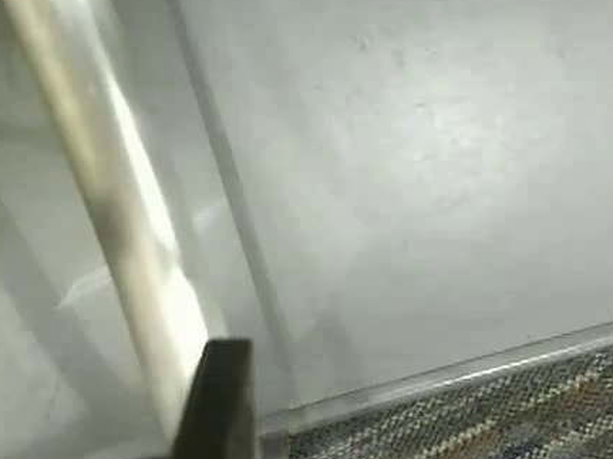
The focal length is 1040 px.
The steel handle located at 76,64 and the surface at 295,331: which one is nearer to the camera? The steel handle located at 76,64.
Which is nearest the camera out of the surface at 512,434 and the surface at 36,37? The surface at 36,37.
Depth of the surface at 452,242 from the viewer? 105.9 cm.
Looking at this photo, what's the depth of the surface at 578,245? 106.4 cm.
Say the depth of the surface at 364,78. 101.8 cm.
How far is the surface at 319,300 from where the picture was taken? 106.9 cm.
